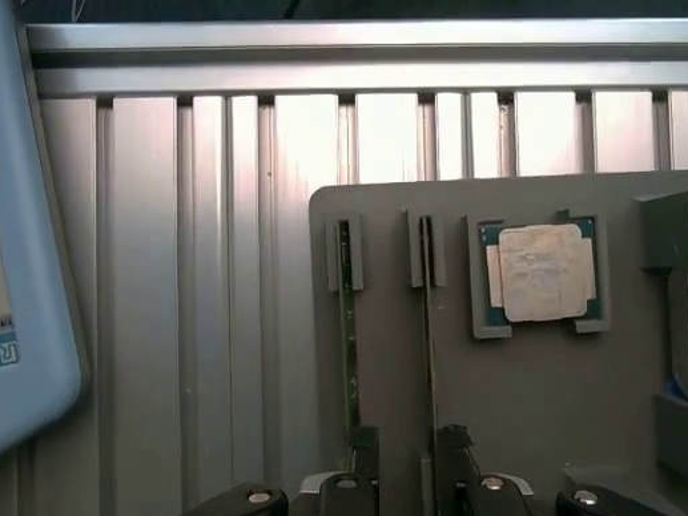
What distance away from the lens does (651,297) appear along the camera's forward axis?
0.245 m

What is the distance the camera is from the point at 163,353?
10.18 inches

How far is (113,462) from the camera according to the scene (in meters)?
0.259

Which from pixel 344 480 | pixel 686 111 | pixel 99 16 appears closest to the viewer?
pixel 344 480

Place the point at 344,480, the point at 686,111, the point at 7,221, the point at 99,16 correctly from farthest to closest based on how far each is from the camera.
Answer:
the point at 99,16 > the point at 686,111 > the point at 7,221 > the point at 344,480

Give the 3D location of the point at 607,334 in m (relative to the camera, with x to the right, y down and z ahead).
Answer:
(0.127, 0.037, 0.246)

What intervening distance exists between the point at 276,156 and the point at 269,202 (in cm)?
2.4

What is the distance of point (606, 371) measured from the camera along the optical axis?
0.805 ft

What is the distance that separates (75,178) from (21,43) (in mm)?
64

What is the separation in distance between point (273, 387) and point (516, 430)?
11.9 cm

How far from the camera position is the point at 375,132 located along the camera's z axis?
259mm

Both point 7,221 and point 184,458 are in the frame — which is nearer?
point 7,221

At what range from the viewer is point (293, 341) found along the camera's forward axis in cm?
25.6

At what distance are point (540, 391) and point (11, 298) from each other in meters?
0.240

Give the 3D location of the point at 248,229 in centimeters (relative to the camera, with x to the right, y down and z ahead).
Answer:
(-4.7, -1.4, 26.0)

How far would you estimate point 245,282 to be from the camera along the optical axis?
0.260 meters

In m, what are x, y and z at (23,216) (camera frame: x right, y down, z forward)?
(-0.137, -0.018, 0.229)

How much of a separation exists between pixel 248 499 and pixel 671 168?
0.258 m

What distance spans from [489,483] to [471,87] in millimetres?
208

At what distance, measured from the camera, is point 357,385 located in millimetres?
247

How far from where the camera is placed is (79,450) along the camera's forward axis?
0.849ft

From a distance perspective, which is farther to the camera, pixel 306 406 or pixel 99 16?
pixel 99 16
